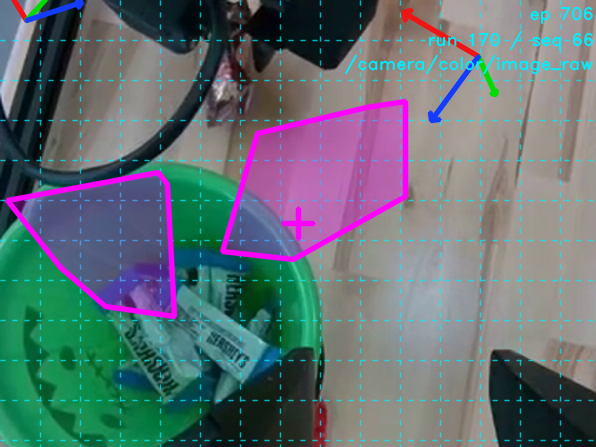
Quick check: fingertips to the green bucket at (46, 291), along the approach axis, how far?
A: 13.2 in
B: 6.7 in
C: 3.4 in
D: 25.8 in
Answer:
B
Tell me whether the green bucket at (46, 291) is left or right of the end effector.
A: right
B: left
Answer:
B
